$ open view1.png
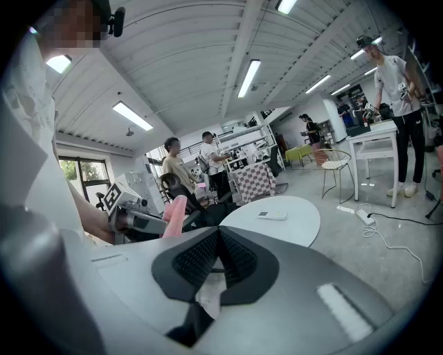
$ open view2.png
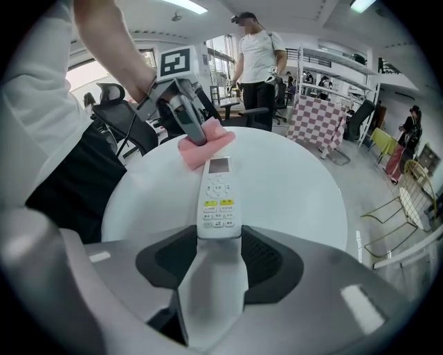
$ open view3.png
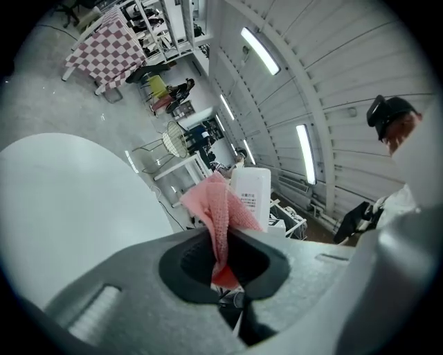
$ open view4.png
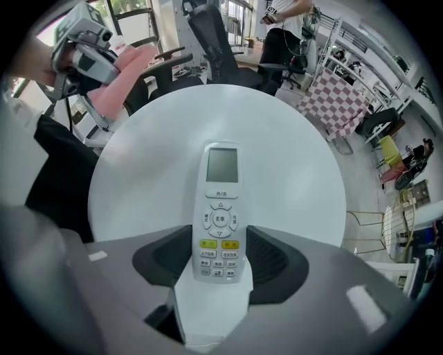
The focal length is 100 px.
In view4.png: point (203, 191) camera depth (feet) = 0.3
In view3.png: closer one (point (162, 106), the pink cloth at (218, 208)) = pink cloth at (218, 208)
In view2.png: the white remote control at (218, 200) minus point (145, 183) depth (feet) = -0.3
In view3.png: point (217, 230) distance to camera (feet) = 0.3
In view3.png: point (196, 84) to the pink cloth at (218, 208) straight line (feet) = 17.2
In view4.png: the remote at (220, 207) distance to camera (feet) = 0.3
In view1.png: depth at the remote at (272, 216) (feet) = 1.5
